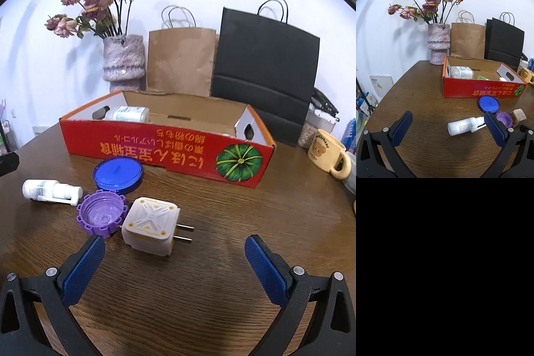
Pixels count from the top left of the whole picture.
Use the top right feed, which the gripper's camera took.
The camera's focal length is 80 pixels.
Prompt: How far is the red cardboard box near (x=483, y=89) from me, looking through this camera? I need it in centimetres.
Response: Depth: 22.7 centimetres.

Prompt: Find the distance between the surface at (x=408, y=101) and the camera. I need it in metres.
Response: The camera is 0.237 metres from the surface at (x=408, y=101).

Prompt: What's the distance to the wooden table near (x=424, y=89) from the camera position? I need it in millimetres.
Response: Its depth is about 288 millimetres.

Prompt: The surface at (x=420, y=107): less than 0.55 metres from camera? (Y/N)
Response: Y

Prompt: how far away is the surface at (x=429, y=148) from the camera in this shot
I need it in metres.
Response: Close to 0.134 metres.

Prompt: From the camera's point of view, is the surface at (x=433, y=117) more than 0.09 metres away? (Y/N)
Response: Y

